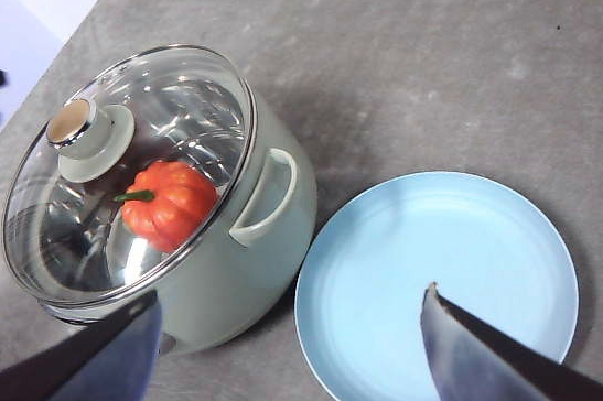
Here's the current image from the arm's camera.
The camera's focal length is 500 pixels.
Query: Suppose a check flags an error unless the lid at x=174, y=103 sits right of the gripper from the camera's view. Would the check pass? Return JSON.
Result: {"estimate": "no"}
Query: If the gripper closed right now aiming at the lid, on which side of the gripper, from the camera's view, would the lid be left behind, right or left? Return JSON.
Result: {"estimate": "left"}
